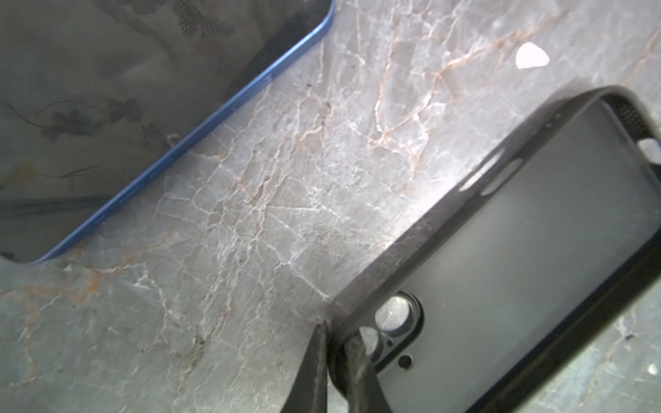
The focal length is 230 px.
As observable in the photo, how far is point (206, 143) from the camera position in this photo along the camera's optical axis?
8.9cm

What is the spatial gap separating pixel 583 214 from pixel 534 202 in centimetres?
2.2

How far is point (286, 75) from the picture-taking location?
0.087 m

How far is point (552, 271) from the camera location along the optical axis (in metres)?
0.098

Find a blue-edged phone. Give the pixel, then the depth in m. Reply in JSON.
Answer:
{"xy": [143, 107], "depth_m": 0.079}

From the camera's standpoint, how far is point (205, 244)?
0.093 metres

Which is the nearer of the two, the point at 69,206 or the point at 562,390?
the point at 69,206

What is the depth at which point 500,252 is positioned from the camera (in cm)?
9.5

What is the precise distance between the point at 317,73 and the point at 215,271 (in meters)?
0.084

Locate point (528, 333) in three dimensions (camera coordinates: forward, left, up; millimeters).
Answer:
(100, -83, -53)

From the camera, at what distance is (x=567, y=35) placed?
8.9cm

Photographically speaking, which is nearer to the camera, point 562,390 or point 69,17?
point 69,17

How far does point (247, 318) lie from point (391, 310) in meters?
0.061

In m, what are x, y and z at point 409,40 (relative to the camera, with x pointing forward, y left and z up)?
(0.087, -0.027, 0.058)

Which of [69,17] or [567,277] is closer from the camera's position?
[69,17]

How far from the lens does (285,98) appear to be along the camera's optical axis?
0.289ft

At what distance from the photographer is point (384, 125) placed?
9.1cm

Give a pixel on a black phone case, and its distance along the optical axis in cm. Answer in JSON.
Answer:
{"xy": [518, 257], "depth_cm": 9.6}

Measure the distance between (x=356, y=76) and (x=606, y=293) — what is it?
135mm
